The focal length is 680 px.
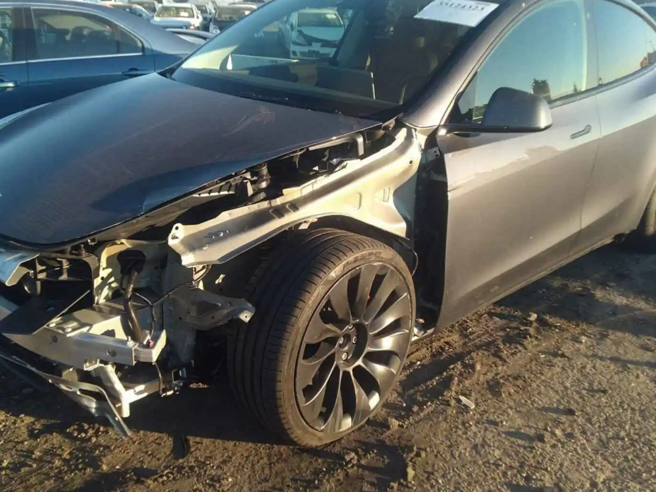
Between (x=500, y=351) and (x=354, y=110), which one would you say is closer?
(x=354, y=110)

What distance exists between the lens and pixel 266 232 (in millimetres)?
2345

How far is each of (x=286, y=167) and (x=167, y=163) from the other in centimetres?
47

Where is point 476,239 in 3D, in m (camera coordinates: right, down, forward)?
(0.64, -0.03, 2.98)

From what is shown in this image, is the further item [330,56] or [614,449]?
[330,56]

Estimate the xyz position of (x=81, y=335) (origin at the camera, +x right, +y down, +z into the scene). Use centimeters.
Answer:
(-78, 28, 215)

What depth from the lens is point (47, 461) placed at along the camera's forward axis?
8.42ft

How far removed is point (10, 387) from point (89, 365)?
1083 millimetres

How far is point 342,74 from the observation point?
320 cm

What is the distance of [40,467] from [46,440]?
17 centimetres

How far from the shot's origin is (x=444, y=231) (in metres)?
2.83

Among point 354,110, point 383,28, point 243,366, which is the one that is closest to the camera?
point 243,366

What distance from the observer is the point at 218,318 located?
226 centimetres

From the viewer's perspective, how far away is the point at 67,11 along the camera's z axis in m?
5.76

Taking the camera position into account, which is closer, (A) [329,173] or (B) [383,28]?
(A) [329,173]

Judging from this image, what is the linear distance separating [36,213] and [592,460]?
230cm

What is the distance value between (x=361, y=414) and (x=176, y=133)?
1343 millimetres

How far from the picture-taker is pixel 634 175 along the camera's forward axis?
398 centimetres

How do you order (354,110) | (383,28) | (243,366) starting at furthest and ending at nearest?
(383,28) → (354,110) → (243,366)

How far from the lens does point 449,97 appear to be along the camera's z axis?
2884mm

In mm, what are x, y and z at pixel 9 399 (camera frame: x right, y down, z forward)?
(-1384, 666, 2938)

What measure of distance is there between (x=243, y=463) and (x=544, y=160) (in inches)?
75.4

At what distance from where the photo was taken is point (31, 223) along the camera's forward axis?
7.62 ft
